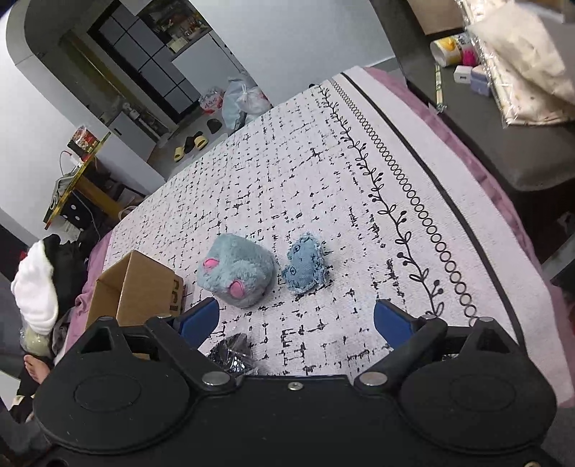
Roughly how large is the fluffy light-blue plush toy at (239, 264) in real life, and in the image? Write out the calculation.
Physical size: about 7.6 cm
Edges: (221, 298), (253, 242)
Size in pixels = sqrt((253 - 221)^2 + (298 - 242)^2) = 64 px
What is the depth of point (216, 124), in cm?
208.3
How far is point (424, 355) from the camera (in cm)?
6.8
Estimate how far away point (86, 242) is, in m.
0.922
